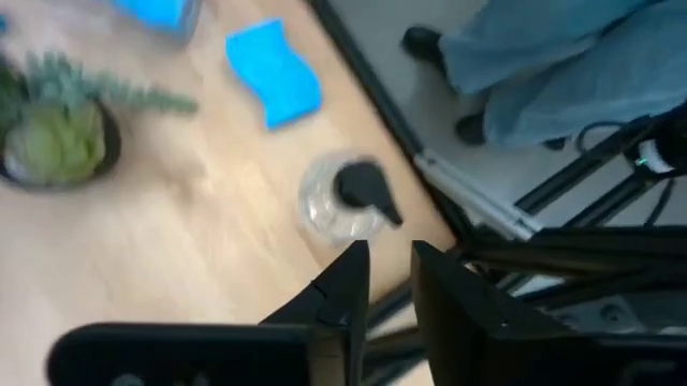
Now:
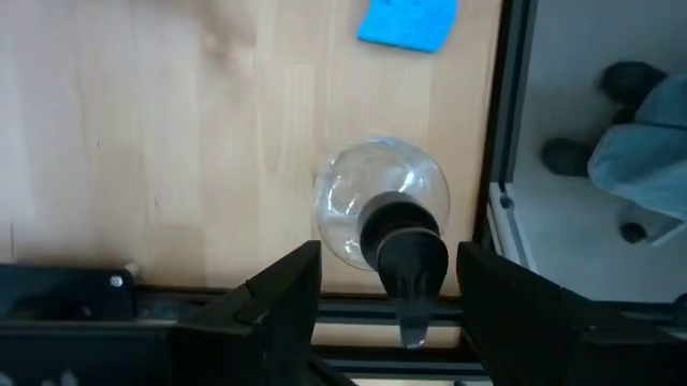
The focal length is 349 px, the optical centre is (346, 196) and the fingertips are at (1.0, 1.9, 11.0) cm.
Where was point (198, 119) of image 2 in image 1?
[195, 245]
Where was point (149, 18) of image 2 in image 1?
[125, 200]
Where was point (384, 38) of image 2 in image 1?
[283, 115]
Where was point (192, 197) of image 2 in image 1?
[225, 302]
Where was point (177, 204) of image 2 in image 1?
[216, 309]
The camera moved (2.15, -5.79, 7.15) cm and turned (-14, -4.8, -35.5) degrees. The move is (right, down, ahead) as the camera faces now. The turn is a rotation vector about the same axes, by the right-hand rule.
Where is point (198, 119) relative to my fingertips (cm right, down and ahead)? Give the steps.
In image 1: (195, 245)
Lens distortion: small
With the camera's turn undone = (195, 245) rotated by (14, 4.8, 35.5) degrees = (249, 77)
Disparity in x = 249 - 198 = 51 px
Pixels from centre = 249 - 346 = -97 px
Depth = (focal length · move right - pixels from centre · move ahead) / disparity = (349 · 2.15 - (-97) · 7.15) / 51 = (750.35 - (-693.55)) / 51 = 1443.9 / 51 = 28.3 cm
Right of the camera ≈ -12.1 cm
Down from the camera ≈ -6.3 cm
Offset = (right, down, depth) - fingertips = (-12.1, -6.3, 28.3) - (1.0, 1.9, 11.0) = (-13.1, -8.2, 17.3) cm
Between the fingers? no
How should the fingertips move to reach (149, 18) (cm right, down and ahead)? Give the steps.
In image 1: (125, 200)
Lens distortion: small
With the camera's turn undone = (125, 200) rotated by (14, 4.8, 35.5) degrees = (213, -5)
Disparity in x = 213 - 149 = 64 px
Pixels from centre = 213 - 346 = -133 px
Depth = (focal length · move right - pixels from centre · move ahead) / disparity = (349 · 2.15 - (-133) · 7.15) / 64 = (750.35 - (-950.95)) / 64 = 1701.3 / 64 = 26.6 cm
Right of the camera ≈ -15.2 cm
Down from the camera ≈ -13.8 cm
Offset = (right, down, depth) - fingertips = (-15.2, -13.8, 26.6) - (1.0, 1.9, 11.0) = (-16.2, -15.7, 15.6) cm
Between the fingers? no
